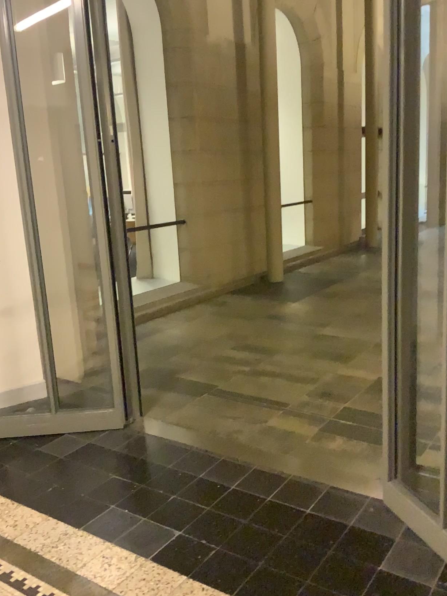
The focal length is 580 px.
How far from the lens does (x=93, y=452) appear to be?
3.23 m

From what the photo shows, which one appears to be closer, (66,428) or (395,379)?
(395,379)

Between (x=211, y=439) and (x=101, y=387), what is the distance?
1096 millimetres

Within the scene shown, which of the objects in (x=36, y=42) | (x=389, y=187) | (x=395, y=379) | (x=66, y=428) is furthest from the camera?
(x=36, y=42)

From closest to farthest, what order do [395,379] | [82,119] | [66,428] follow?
1. [395,379]
2. [82,119]
3. [66,428]

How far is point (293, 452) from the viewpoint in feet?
10.1

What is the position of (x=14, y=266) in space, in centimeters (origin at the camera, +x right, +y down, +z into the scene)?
(-139, -21, 391)

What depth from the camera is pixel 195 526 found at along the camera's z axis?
2.51m

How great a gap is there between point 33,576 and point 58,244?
2.61m

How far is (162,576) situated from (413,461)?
1.21 metres

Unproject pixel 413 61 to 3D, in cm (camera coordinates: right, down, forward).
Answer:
(74, -92, 222)

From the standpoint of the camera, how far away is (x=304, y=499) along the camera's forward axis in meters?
2.64

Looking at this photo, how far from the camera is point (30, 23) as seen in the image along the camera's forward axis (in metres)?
3.74

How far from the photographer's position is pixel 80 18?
3008mm

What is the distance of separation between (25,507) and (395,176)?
2223 millimetres

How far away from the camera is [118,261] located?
342 centimetres

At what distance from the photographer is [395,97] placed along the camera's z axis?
2255mm

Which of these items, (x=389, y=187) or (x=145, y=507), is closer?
(x=389, y=187)

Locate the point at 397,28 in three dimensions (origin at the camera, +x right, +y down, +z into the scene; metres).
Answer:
(0.66, -1.01, 2.15)

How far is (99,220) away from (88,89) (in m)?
0.71

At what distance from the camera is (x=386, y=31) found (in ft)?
7.11

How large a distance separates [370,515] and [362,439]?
0.73m

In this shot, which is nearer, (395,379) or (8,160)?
(395,379)
